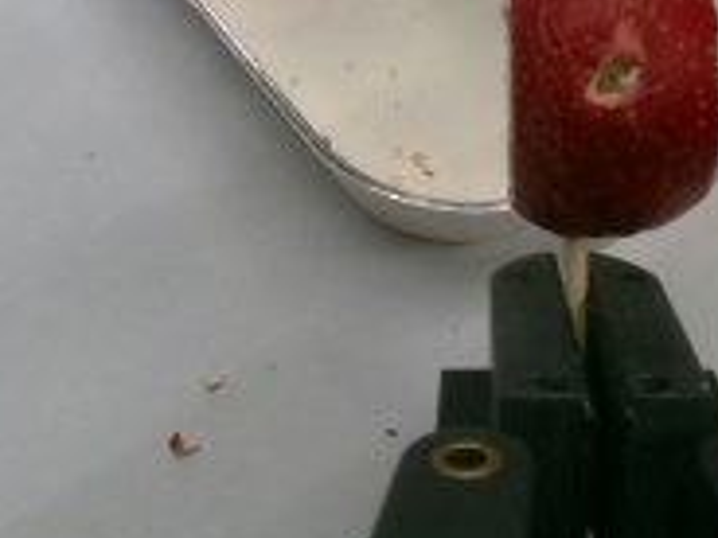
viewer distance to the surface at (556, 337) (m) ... 0.081
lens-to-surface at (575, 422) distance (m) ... 0.072
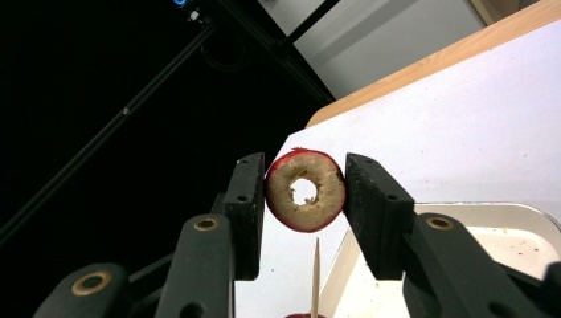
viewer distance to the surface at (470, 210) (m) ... 0.189
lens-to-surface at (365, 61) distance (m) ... 1.541
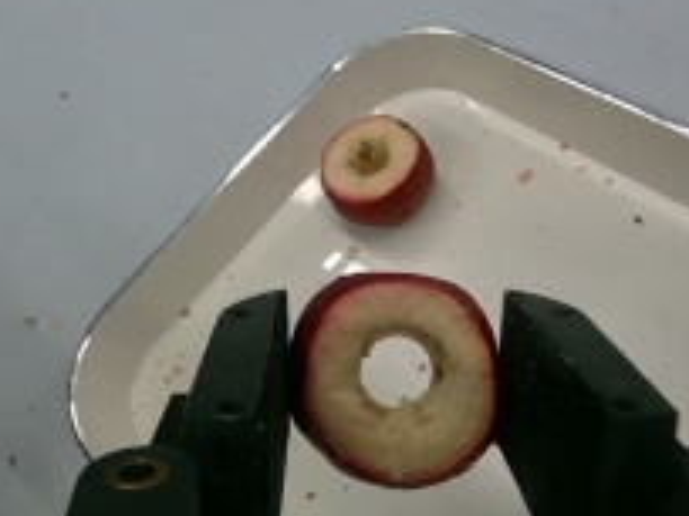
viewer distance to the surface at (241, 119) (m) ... 0.249
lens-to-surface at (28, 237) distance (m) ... 0.260
